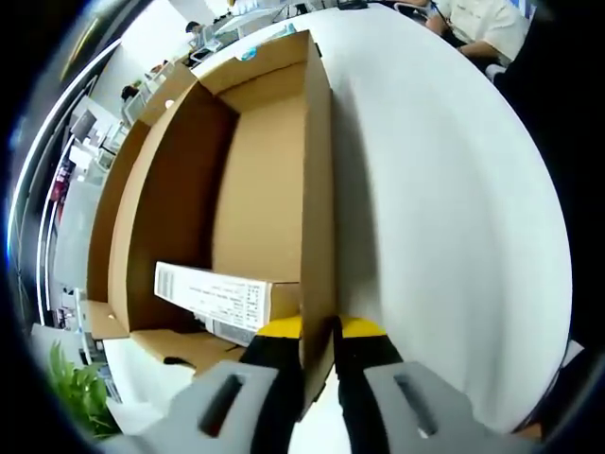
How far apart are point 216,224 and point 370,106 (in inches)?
8.67

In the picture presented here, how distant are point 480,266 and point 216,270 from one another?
0.832 ft

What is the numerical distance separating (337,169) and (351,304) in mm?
120

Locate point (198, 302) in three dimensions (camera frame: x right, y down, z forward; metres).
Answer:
(-0.078, 0.048, 0.111)

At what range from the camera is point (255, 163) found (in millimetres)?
208

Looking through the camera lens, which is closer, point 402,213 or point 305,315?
point 305,315

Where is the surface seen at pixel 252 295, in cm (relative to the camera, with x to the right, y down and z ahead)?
(-3.4, 3.6, 10.2)

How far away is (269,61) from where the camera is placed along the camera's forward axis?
6.39 inches

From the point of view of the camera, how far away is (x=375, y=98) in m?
0.194

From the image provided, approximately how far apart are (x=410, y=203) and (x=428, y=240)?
0.035m

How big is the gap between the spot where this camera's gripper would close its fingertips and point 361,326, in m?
0.041

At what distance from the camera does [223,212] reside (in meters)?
0.204

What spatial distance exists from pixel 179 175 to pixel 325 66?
26.5 centimetres

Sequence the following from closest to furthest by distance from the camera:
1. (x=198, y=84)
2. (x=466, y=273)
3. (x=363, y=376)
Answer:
(x=363, y=376) < (x=466, y=273) < (x=198, y=84)

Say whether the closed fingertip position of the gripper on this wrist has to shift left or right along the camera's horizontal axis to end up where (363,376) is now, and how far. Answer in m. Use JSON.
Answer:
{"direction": "right", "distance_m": 0.020}

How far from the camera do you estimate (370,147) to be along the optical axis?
179 millimetres

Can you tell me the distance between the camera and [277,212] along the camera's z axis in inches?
7.31

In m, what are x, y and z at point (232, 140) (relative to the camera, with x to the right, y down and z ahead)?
(-0.110, -0.119, 0.231)

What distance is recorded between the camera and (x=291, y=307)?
0.116 meters

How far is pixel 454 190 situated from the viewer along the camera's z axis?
0.147 metres

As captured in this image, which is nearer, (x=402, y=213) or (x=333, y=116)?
(x=402, y=213)

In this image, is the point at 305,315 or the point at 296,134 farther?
the point at 296,134

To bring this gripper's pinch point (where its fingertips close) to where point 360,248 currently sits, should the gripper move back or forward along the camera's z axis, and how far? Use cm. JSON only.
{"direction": "forward", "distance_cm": 3.4}

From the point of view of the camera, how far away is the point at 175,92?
17.3 centimetres

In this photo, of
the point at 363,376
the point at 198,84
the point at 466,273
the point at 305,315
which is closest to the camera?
the point at 363,376

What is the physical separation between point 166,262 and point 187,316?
59 millimetres

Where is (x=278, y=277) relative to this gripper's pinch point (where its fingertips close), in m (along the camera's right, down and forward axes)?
(-0.029, -0.009, 0.045)
